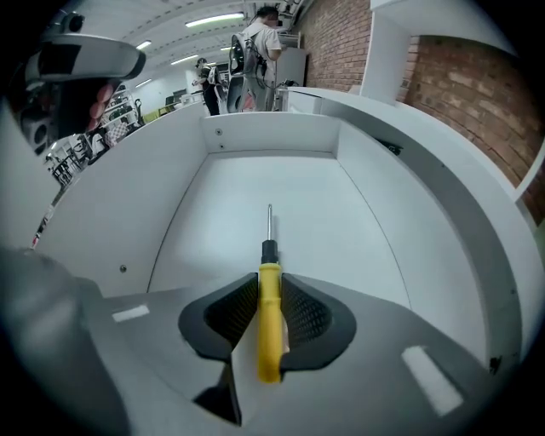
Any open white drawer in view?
yes

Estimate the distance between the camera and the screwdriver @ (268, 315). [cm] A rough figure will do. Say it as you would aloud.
ten centimetres

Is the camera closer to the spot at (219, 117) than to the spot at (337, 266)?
no

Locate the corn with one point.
not visible

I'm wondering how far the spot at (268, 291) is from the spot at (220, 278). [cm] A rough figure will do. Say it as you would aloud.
five centimetres

